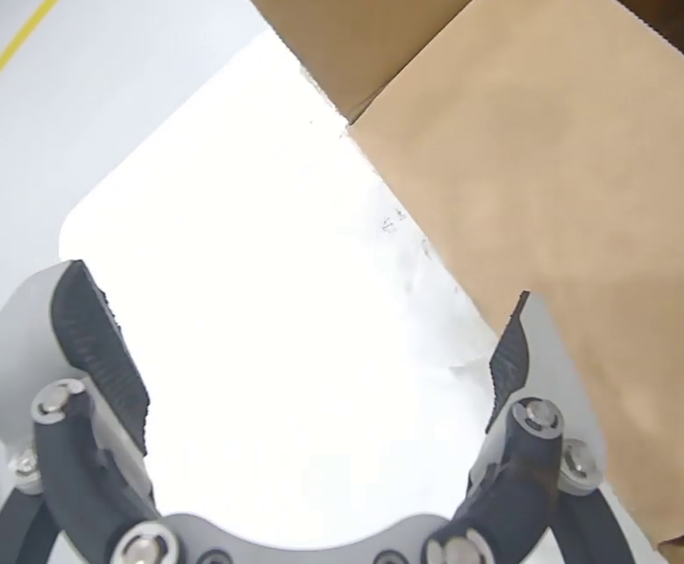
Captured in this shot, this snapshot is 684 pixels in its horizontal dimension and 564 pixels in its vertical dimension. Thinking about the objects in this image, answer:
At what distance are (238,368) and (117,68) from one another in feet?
5.25

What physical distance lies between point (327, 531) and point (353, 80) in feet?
1.18

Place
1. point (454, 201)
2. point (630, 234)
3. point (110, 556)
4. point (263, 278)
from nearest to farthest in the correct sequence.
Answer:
1. point (110, 556)
2. point (630, 234)
3. point (454, 201)
4. point (263, 278)

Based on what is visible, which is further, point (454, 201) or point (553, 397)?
point (454, 201)

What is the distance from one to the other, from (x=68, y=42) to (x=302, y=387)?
203.4cm

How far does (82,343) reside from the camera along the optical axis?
88 millimetres

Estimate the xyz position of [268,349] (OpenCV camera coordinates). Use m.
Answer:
(-0.072, 0.067, 0.411)

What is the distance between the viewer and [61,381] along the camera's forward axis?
0.08 metres

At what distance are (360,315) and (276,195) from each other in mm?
154

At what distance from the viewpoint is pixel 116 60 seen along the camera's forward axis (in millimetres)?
1516

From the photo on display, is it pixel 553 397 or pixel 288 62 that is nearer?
pixel 553 397

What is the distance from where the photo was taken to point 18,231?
1592 mm

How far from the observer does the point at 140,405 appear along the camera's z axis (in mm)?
107

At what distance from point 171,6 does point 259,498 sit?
1.70 meters

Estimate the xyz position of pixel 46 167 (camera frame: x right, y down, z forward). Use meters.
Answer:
(-1.208, -0.467, 1.583)

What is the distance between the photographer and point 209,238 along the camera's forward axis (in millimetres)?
454

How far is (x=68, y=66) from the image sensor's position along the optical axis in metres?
1.63

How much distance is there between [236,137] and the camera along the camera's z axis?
0.46m

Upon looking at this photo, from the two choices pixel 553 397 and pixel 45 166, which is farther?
pixel 45 166

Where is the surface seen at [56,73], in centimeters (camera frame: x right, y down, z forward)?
(-122.5, -90.0, 165.0)

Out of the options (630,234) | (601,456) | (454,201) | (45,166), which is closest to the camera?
(601,456)

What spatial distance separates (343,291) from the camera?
393 millimetres

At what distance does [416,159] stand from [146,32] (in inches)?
67.83
